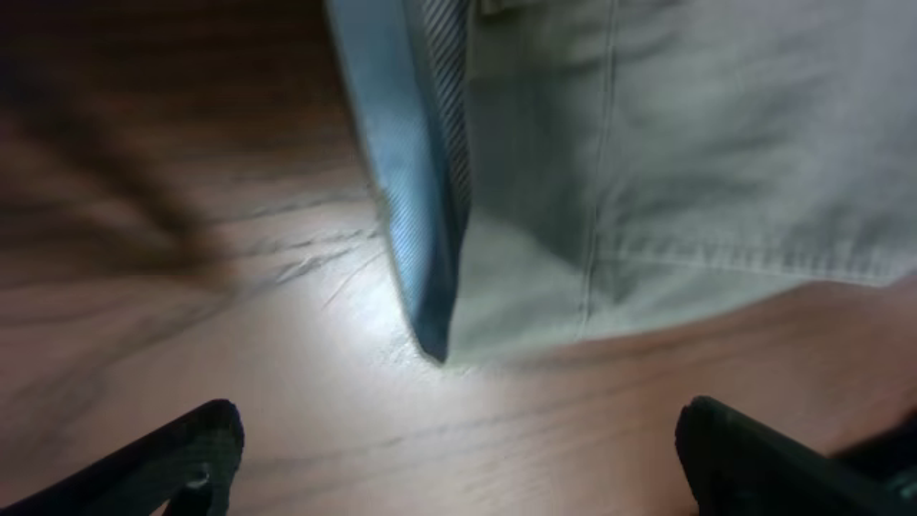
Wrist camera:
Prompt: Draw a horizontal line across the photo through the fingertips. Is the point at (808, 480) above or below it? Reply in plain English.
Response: The point at (808, 480) appears below the fingertips in the photo.

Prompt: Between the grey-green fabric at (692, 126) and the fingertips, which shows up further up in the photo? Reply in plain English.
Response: In the photo, the grey-green fabric at (692, 126) appears further up.

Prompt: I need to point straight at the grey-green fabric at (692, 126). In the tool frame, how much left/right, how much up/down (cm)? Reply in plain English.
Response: The alignment correction needed for the grey-green fabric at (692, 126) in the end effector's frame is 7.1 centimeters right and 4.6 centimeters up.

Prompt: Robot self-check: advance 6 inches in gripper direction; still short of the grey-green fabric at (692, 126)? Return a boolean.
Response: false

